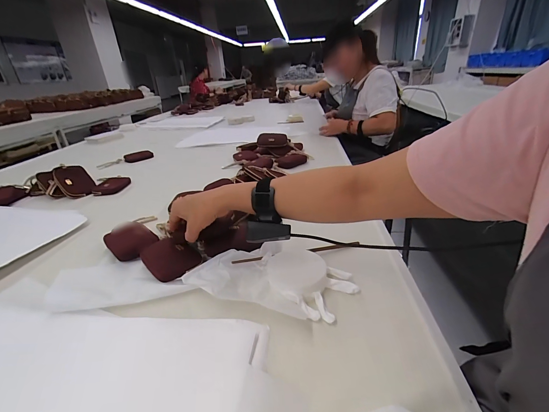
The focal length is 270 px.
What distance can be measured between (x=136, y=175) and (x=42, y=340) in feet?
3.003

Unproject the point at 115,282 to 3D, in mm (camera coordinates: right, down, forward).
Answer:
(-265, 129, 453)

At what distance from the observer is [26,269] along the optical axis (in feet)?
1.813

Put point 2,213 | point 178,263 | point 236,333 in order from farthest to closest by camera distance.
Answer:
1. point 2,213
2. point 178,263
3. point 236,333

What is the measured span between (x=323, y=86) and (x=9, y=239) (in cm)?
234.1

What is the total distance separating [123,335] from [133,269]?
14.1cm

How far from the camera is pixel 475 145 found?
0.237 meters

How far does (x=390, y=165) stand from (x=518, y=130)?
13.3 cm

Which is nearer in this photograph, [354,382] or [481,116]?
[481,116]

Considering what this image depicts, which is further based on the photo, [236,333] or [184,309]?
[184,309]

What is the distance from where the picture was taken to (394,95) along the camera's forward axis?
1104 millimetres

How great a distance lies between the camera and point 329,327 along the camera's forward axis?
367mm

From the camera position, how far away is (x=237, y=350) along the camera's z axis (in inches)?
12.92

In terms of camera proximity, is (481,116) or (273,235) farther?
(273,235)

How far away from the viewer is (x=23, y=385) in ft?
1.139

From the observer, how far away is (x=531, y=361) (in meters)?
0.175

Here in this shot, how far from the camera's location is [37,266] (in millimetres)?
567

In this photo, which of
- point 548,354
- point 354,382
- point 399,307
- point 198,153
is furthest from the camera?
point 198,153

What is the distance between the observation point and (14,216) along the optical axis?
0.727 m

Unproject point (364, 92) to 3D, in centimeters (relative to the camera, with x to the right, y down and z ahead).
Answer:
(39.1, -49.2, 117.6)

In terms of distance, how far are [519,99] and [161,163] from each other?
1.252 metres

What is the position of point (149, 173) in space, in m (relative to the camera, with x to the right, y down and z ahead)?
(-0.562, -0.145, 1.217)

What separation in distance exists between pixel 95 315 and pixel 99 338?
0.039 meters
